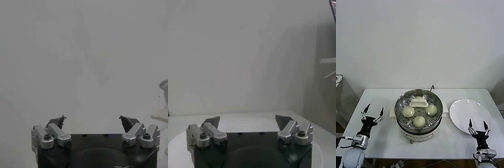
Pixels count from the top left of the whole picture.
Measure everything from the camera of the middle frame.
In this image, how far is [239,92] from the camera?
2.113 ft

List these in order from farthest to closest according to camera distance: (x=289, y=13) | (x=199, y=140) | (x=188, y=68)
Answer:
(x=289, y=13) > (x=188, y=68) > (x=199, y=140)

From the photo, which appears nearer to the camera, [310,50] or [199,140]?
[199,140]

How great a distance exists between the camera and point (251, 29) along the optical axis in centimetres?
63.9

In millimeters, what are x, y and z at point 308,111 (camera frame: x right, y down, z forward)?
(270, 132, 727)

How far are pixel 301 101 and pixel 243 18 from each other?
45.3cm

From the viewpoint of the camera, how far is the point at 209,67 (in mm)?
609

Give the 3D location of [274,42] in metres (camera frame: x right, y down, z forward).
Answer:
(0.096, -0.180, 0.667)

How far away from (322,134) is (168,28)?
639 mm

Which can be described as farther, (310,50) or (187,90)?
(310,50)

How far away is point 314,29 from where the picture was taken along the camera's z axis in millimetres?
707

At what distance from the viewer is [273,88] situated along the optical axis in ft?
2.224

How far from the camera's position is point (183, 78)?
58.9 cm

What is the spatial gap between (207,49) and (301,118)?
0.456 m

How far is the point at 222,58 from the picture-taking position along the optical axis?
619 mm

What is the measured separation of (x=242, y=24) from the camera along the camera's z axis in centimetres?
62.8

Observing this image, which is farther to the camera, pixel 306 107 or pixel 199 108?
pixel 306 107

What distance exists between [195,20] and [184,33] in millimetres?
66

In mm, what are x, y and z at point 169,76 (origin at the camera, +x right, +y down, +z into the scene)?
(-326, -28, 577)

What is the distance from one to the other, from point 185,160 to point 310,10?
74.6 centimetres

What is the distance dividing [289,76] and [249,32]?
0.263 metres

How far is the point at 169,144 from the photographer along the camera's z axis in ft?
1.034

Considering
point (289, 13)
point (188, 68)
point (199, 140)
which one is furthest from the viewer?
point (289, 13)
